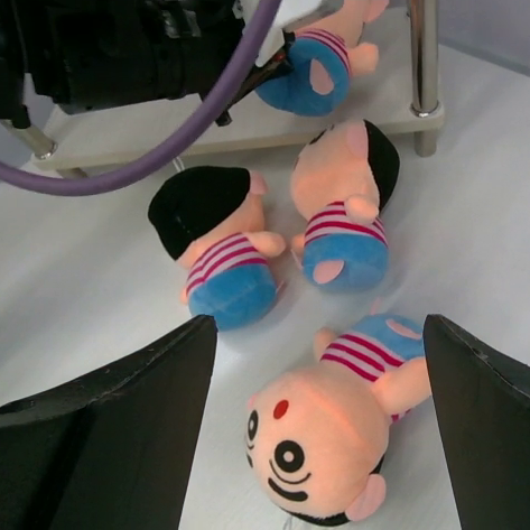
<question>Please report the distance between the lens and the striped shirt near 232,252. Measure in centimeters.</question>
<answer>I'd estimate 40.2 centimeters.</answer>
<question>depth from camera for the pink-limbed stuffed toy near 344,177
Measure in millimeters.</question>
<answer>The depth is 394 millimeters.</answer>
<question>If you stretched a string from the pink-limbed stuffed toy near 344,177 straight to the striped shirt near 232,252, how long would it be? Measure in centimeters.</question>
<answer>About 12.2 centimeters apart.</answer>
